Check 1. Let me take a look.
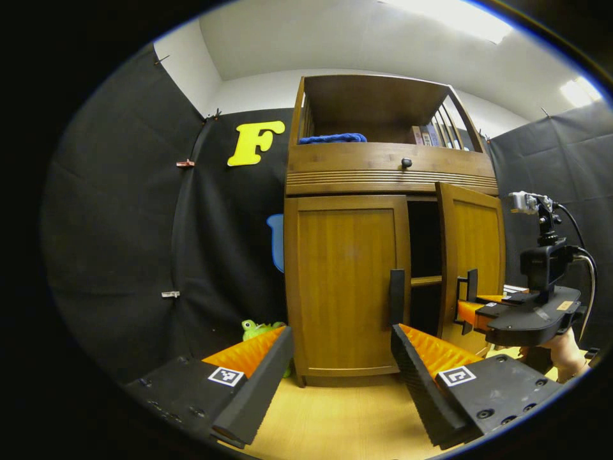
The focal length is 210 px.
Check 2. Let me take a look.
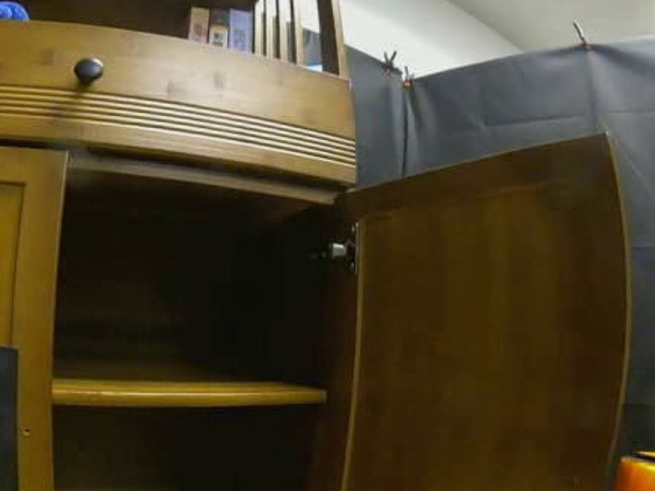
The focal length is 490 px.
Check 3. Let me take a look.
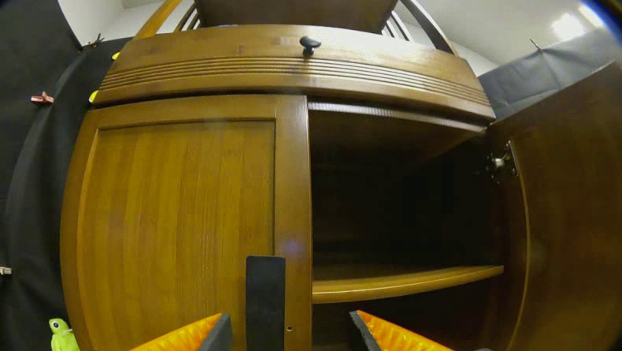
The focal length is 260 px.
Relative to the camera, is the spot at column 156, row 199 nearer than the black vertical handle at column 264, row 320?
No

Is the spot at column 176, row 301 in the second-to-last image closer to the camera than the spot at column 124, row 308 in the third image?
No

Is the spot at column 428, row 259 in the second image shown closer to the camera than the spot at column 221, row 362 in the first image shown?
No

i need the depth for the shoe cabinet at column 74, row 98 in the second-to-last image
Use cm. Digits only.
36.5

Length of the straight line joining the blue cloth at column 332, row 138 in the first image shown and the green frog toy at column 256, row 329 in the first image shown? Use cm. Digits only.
65.8

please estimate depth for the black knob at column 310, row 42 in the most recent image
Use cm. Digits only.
27.0

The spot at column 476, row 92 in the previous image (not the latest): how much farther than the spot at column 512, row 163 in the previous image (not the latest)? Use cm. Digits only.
94.3

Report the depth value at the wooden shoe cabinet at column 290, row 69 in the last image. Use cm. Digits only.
27.0

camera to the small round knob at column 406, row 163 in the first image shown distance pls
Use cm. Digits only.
40.3

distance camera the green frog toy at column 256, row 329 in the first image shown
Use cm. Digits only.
53.1

